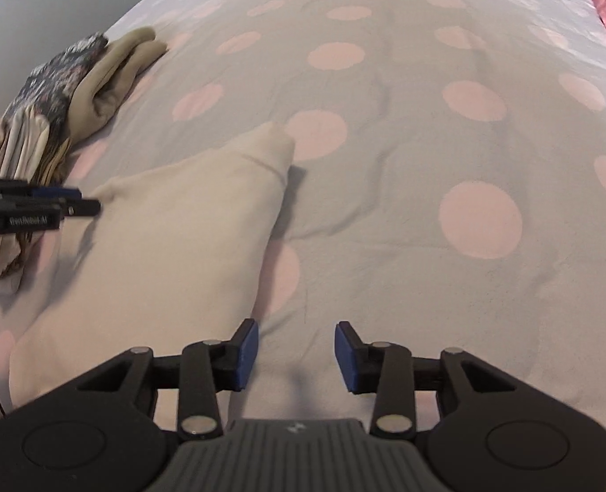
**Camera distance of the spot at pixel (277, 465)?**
Around 4.6 centimetres.

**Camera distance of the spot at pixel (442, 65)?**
Around 34.0 centimetres.

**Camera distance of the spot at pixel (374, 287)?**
Around 23.5 centimetres.

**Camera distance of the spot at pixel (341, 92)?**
Around 33.3 centimetres.

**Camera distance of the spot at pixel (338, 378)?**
Around 21.2 centimetres.

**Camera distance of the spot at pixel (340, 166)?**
Around 28.7 centimetres.

